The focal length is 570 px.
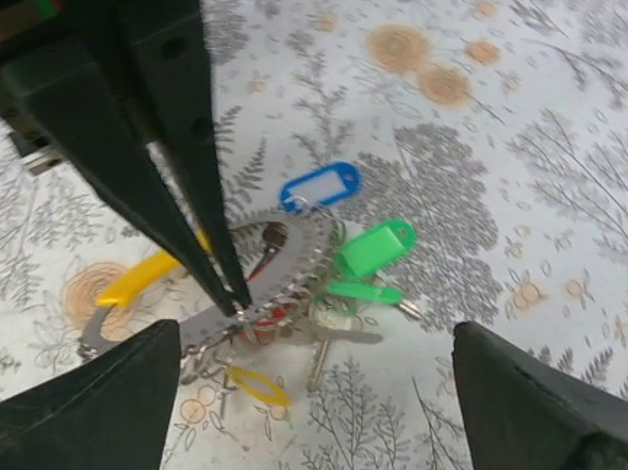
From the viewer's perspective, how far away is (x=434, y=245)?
0.312 metres

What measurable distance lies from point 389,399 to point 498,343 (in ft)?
0.531

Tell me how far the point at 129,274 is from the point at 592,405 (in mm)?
246

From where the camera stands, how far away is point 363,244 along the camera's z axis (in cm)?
30.8

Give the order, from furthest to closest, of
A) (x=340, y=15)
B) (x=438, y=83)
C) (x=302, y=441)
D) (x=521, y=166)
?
(x=340, y=15) > (x=438, y=83) > (x=521, y=166) > (x=302, y=441)

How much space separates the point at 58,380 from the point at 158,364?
29mm

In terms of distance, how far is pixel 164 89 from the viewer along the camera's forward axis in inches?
6.37

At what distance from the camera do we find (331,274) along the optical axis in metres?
0.281

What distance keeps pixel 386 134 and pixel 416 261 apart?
84 mm

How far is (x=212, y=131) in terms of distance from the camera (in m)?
0.183

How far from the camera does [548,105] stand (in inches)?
13.85

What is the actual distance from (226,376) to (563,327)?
175 millimetres

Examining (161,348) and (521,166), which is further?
(521,166)

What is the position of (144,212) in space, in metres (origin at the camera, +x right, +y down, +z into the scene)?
(-0.055, -0.007, 0.185)

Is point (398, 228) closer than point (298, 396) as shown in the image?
No

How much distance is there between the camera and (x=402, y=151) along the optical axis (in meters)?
0.338

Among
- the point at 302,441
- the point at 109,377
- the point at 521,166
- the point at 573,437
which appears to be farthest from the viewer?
the point at 521,166

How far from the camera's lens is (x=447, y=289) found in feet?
0.986

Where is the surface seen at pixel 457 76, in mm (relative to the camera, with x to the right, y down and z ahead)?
(90, -100, 362)

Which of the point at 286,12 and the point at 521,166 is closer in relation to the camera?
the point at 521,166

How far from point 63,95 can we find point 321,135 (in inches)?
8.31

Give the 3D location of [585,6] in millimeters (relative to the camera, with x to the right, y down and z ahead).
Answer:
(183, -154, 387)

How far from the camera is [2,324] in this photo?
294 millimetres
